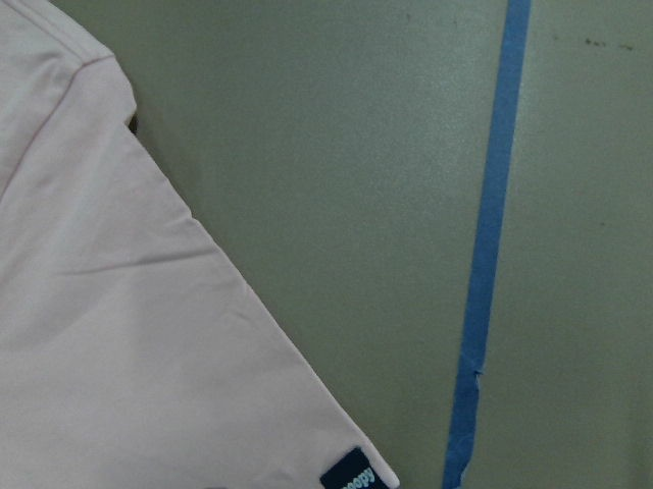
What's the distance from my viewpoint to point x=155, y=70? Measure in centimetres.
Approx. 20.8 cm

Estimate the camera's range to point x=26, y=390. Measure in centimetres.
Approx. 18.9 cm

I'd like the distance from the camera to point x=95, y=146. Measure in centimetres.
Approx. 20.3 cm

